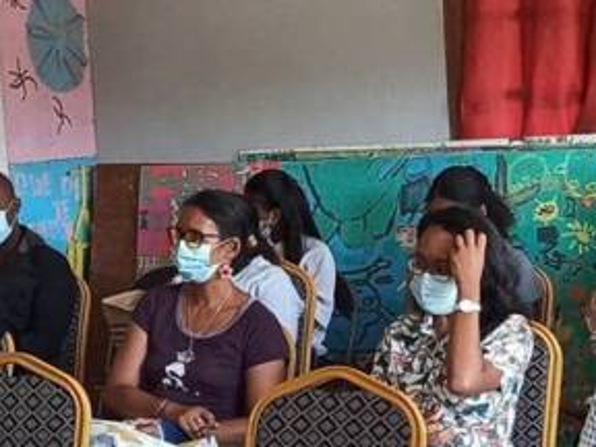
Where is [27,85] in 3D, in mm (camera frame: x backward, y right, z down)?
(-7422, -1074, -545)

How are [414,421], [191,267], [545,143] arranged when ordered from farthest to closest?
[545,143] → [191,267] → [414,421]

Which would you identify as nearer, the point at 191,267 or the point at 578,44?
the point at 191,267

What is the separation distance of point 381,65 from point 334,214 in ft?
6.15

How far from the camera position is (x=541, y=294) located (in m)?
4.86

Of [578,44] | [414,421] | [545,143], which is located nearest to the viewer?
[414,421]

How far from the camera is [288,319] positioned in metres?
4.95

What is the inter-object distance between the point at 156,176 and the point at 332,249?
3.57 ft

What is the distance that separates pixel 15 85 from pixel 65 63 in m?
0.38

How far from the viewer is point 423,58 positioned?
7.92m

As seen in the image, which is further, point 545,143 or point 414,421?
point 545,143

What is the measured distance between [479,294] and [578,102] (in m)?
3.58

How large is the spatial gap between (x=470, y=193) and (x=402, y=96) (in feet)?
8.03

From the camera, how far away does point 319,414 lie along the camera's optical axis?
11.2 feet

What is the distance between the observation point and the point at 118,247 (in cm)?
720

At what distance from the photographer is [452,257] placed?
13.0 feet

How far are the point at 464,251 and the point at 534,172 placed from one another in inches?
79.3

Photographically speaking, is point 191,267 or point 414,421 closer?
point 414,421

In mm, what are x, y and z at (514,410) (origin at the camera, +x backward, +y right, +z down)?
(-3992, 470, 407)

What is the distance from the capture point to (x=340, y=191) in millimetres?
6266

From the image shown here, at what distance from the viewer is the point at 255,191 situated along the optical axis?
5.90m

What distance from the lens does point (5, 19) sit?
7.33 meters

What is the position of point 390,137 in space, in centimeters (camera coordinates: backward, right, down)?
(-800, 40, -37)
